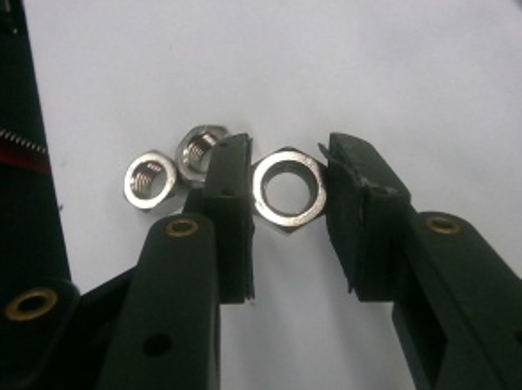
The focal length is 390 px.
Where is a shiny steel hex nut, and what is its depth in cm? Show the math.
Position in the image: (152, 162)
Endpoints: (124, 196), (174, 164)
Apparent size = √((174 − 124)² + (196 − 164)²) = 59 px
Actual size ≈ 2.1 cm
Depth = focal length × actual size ÷ apparent size = 390 × 2.1 ÷ 59 = 13.9 cm
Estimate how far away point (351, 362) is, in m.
0.112
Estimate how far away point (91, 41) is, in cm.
17.9
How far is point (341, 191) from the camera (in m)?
0.089
